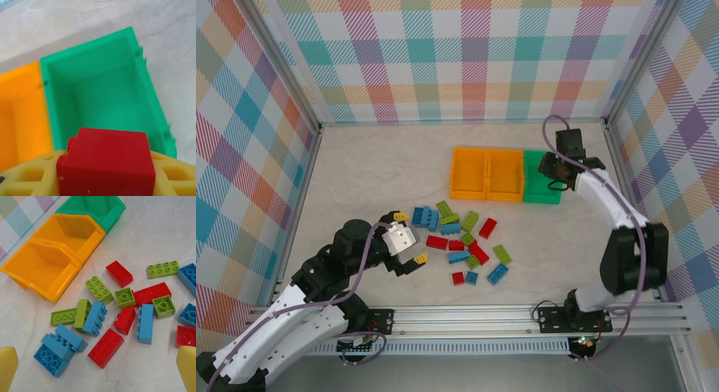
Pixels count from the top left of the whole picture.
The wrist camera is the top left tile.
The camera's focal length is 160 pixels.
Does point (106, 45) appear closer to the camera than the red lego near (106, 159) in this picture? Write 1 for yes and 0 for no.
0
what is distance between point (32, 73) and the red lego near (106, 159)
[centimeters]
18.2 centimetres
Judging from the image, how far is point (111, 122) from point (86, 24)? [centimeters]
17.9 centimetres
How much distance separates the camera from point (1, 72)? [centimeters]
31.4 centimetres
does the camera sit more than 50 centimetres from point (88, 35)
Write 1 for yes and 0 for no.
0
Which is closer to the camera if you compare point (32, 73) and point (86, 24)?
point (32, 73)
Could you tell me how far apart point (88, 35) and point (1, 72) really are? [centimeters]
18.6 centimetres
